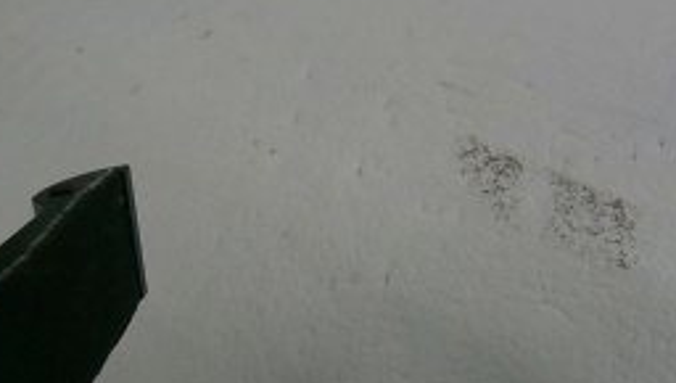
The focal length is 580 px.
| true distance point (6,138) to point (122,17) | 6.1 cm |
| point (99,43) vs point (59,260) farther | Point (99,43) |
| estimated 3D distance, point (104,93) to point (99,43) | 2.6 cm |
